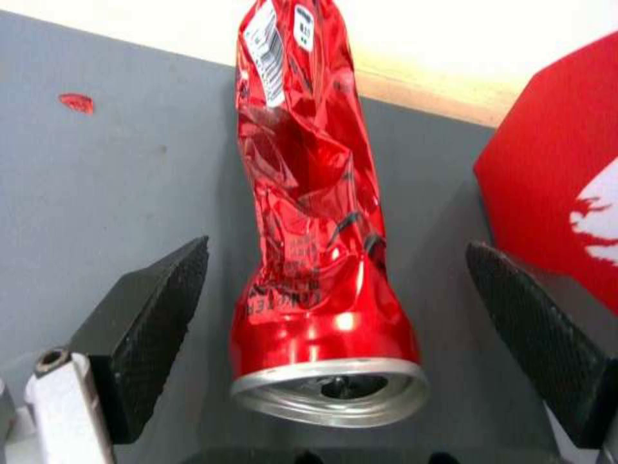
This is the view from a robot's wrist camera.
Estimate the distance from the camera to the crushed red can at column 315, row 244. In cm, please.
7.7 cm

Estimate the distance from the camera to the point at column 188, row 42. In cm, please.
19.5 cm

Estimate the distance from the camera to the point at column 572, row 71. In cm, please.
11.6 cm

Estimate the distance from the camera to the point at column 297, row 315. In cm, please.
6.9 cm

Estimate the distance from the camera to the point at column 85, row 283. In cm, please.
11.5 cm

